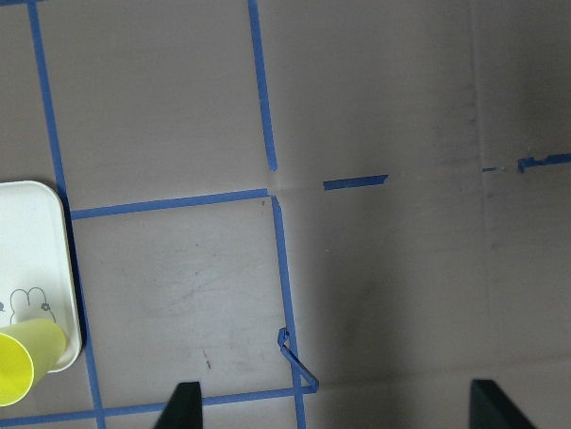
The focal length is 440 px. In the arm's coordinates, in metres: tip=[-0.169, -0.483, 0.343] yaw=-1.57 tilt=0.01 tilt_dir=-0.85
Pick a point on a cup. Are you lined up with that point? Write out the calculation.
Cup: at (32, 344)
Spot straight below the gripper: (313, 248)
Offset right in the picture ≈ -0.288 m
Offset up in the picture ≈ -0.084 m
Picture right, in the arm's axes = (cos(yaw), sin(yaw)) = (cos(-1.57), sin(-1.57)) = (0.001, -1.000)
Picture up, in the arm's axes = (-sin(yaw), cos(yaw)) = (1.000, 0.001)
Move = offset right × picture right + offset up × picture up = -0.288 × (0.001, -1.000) + (-0.084) × (1.000, 0.001) = (-0.084, 0.288) m
Target = tip + move = (-0.169, -0.483) + (-0.084, 0.288) = (-0.253, -0.195) m
Distance to move = √((-0.084)² + 0.288²) = 0.300 m
Lined up (within 0.02 m)? 0.300 ≥ 0.02, so no
